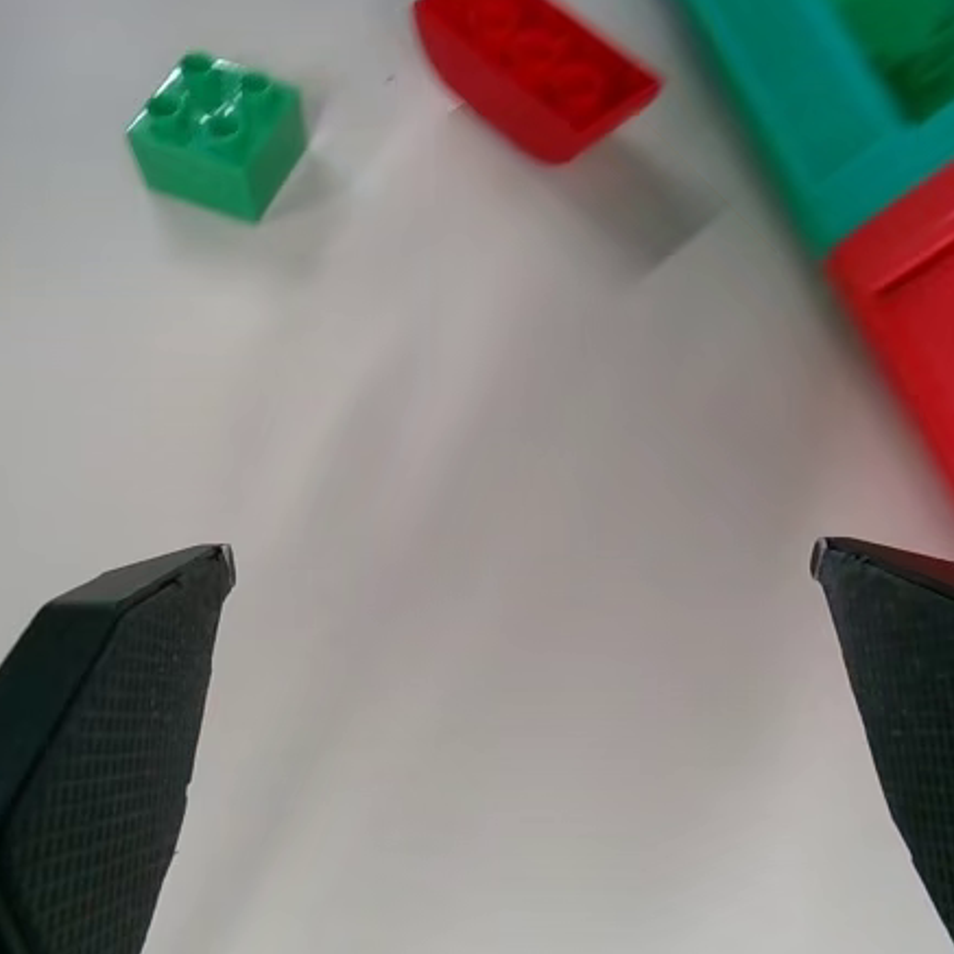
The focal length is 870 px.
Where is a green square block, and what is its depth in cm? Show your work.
Location: (219, 134)
Opposite edges: (142, 109), (298, 161)
Apparent size = sqrt((298 - 142)^2 + (161 - 109)^2) = 164 px
Actual size ≈ 4.0 cm
Depth = focal length * actual size / apparent size = 870 * 4.0 / 164 = 21.2 cm
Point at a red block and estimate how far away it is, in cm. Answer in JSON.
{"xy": [535, 62], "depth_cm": 22.4}
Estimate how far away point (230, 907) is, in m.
0.159
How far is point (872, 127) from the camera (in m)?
0.199
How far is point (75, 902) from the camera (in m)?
0.063
